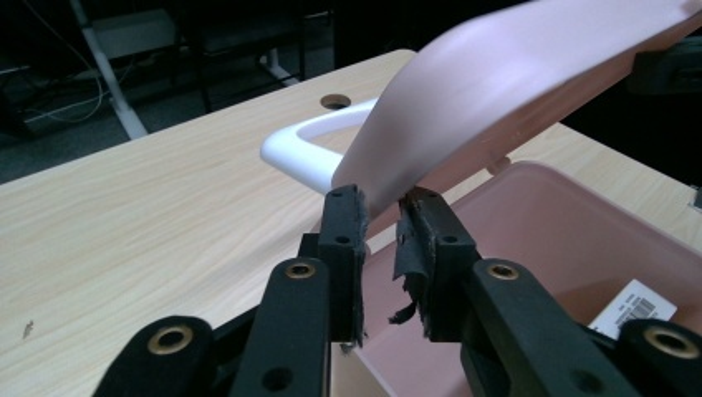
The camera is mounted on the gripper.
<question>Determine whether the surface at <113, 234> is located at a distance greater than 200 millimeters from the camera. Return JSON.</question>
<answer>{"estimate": true}</answer>
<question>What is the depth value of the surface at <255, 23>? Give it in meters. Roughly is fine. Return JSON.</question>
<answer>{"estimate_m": 1.29}</answer>
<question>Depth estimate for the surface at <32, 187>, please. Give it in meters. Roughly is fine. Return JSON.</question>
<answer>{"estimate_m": 0.42}</answer>
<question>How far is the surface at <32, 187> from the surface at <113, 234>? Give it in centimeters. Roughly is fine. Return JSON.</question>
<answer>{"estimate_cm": 14}</answer>
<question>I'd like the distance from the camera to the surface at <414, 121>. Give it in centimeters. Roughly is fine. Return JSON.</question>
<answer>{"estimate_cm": 9}</answer>
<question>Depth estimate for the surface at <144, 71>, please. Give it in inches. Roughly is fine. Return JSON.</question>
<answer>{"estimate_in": 70}</answer>
